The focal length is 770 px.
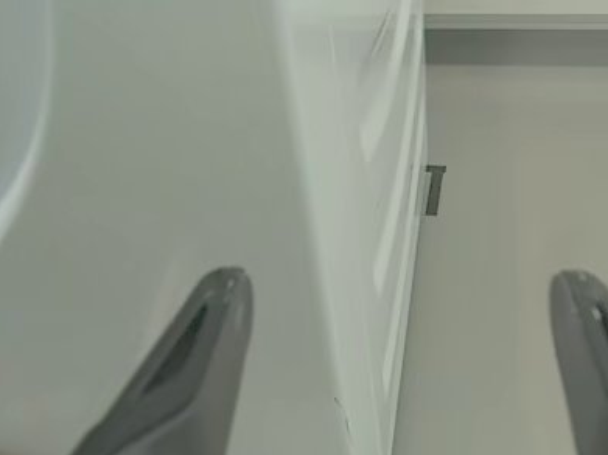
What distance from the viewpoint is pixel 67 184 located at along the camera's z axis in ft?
0.908

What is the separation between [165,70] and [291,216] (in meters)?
0.067

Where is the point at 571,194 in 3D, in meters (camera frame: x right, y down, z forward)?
(0.259, -0.032, 0.729)

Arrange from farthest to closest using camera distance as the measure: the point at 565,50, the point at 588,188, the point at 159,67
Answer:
the point at 565,50
the point at 588,188
the point at 159,67

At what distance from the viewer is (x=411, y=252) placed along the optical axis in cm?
60.2

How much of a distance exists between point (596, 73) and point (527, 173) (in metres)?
0.221

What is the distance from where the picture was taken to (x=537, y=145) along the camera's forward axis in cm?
79.7

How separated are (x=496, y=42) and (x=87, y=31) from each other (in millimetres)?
835

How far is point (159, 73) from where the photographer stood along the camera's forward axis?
0.785ft

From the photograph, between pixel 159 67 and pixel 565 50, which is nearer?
pixel 159 67

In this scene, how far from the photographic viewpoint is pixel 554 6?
82.3 cm

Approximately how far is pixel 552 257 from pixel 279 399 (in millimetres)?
396

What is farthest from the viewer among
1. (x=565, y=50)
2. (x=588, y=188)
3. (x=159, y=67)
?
(x=565, y=50)

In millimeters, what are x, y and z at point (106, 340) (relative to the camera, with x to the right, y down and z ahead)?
(-83, 48, 334)

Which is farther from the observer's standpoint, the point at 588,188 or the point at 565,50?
the point at 565,50

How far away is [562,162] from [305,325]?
21.38 inches

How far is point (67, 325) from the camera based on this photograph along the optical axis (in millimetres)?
330

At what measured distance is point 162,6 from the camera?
224 millimetres

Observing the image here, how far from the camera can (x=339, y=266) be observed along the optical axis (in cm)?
31.9

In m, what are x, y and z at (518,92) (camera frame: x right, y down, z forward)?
(0.250, -0.159, 0.880)

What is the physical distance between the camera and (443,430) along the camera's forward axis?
54.7 centimetres

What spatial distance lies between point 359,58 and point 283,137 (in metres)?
0.107
